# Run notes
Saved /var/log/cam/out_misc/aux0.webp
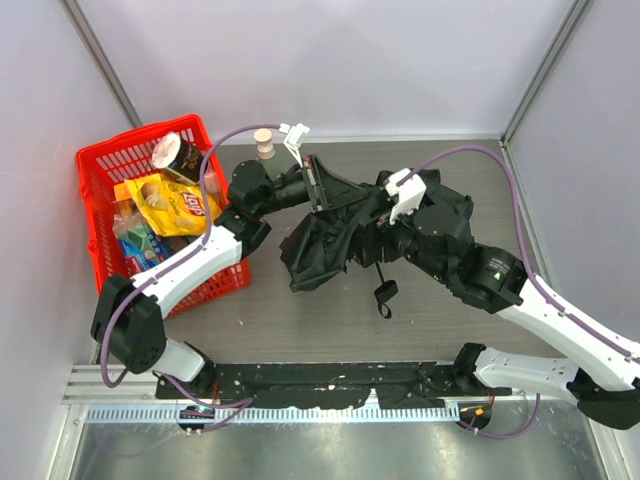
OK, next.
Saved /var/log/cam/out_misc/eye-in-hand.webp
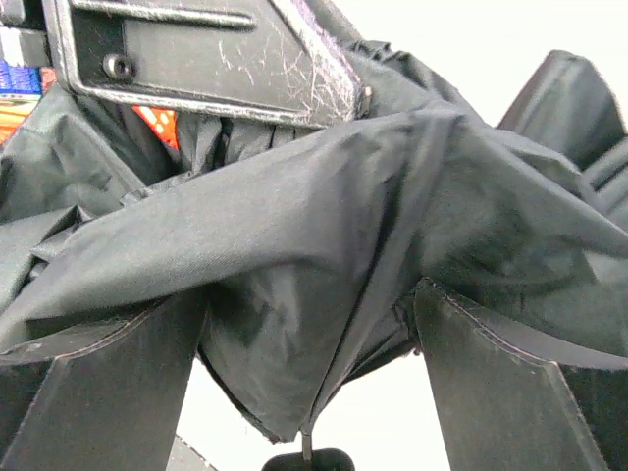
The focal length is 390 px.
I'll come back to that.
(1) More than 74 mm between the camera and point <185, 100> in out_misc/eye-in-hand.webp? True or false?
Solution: true
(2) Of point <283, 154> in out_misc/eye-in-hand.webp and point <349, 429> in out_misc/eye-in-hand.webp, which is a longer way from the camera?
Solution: point <349, 429> in out_misc/eye-in-hand.webp
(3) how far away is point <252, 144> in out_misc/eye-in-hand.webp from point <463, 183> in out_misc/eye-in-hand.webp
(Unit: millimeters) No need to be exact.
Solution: roughly 60 mm
